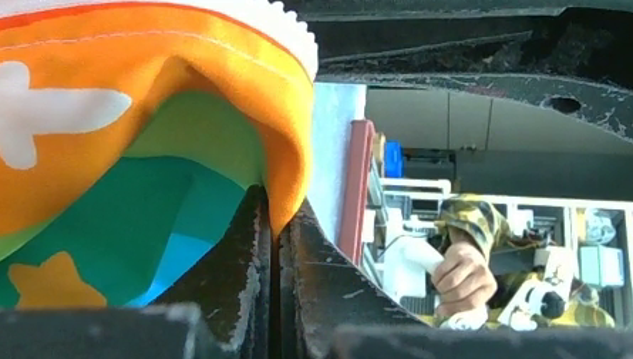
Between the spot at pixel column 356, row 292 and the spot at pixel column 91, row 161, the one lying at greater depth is the spot at pixel column 91, row 161.
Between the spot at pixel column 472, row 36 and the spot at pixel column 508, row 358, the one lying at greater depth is the spot at pixel column 472, row 36.
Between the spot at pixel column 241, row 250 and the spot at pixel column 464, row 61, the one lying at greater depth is the spot at pixel column 464, row 61.
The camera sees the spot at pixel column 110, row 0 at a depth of 0.09 m.
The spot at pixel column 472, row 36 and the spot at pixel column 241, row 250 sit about 0.08 m from each other.
